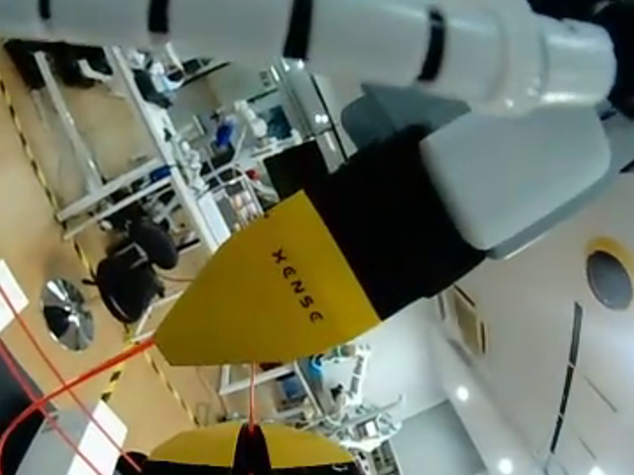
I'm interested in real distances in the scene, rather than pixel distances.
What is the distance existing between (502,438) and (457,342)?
4.742 ft

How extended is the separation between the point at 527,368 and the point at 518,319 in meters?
0.498

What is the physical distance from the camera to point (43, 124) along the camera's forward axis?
70.29 inches

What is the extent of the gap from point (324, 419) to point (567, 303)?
198.7 centimetres

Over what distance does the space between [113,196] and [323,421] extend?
229.7cm

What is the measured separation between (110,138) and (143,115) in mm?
1630

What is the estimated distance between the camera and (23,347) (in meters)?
1.091

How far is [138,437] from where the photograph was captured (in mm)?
1580

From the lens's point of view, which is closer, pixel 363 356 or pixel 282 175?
pixel 282 175

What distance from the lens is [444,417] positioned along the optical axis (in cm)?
561.3

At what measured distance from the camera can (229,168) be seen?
2.843m

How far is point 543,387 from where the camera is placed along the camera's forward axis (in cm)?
255.5

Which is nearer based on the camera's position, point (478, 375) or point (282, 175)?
point (282, 175)

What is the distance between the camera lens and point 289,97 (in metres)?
5.544

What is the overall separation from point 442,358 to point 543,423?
8.961ft

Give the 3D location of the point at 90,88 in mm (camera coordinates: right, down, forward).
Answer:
(-1995, -1421, 2749)

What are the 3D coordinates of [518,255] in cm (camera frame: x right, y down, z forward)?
(153.2, 11.1, 250.9)

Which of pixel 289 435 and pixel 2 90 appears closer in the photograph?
pixel 289 435

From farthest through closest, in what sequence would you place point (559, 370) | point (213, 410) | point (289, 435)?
point (213, 410) > point (559, 370) > point (289, 435)

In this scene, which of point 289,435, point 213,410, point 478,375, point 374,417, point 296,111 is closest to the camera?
point 289,435

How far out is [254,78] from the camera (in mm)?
5329

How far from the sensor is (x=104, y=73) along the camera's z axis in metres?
2.538

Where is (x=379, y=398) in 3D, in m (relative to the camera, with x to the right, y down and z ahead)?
(1.109, 2.614, 5.690)
